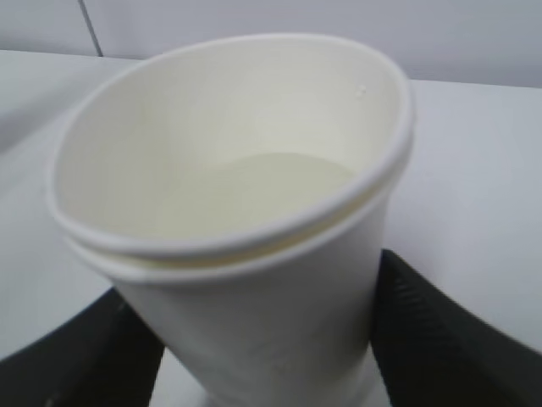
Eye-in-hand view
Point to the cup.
(229, 169)
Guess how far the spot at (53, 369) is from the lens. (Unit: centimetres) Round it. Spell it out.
seven centimetres
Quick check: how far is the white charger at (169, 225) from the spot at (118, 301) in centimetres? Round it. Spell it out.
not in view
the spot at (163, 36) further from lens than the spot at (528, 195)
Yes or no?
yes
